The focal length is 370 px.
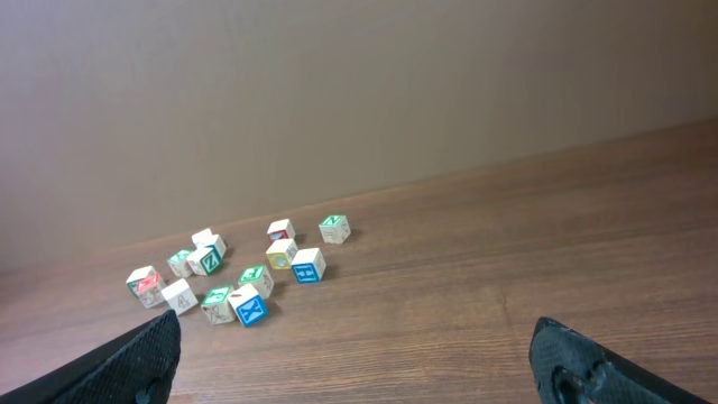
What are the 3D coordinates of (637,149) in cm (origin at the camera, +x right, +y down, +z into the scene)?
(40.6, -7.3, 51.9)

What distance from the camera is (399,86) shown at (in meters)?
0.554

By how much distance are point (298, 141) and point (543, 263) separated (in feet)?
1.331

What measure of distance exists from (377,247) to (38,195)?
0.689m

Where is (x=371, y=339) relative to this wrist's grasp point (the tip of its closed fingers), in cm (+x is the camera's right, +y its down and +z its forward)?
(1.5, 9.5, 24.5)

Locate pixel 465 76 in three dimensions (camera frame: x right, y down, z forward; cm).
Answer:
(16.2, -18.4, 53.9)

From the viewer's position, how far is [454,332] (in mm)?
321

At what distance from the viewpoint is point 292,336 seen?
37.1 cm

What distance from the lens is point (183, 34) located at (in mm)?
546

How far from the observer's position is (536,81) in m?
0.533

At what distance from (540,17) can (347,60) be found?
0.274 metres

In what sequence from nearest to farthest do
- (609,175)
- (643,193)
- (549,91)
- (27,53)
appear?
(643,193)
(609,175)
(549,91)
(27,53)

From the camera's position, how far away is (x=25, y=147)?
2.154 ft

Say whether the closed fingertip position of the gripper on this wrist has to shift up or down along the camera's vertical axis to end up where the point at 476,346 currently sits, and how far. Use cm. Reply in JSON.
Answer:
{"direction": "down", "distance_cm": 8.6}

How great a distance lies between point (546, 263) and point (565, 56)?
326mm

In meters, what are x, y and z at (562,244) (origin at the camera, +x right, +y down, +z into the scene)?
(0.220, 0.046, 0.385)

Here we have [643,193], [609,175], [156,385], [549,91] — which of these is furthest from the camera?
[549,91]

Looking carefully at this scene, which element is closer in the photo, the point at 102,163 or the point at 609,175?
the point at 609,175

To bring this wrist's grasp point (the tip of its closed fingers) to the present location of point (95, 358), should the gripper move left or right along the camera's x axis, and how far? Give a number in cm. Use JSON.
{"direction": "left", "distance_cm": 4.9}

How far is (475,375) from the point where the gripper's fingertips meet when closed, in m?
0.229

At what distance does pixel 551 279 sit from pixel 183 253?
0.492 meters

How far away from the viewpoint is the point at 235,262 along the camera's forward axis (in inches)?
21.44

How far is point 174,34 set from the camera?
54.7cm

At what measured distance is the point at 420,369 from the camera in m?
0.297

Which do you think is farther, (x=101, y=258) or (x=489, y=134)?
(x=101, y=258)

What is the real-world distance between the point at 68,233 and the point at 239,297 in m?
0.564

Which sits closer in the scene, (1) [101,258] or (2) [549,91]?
(2) [549,91]
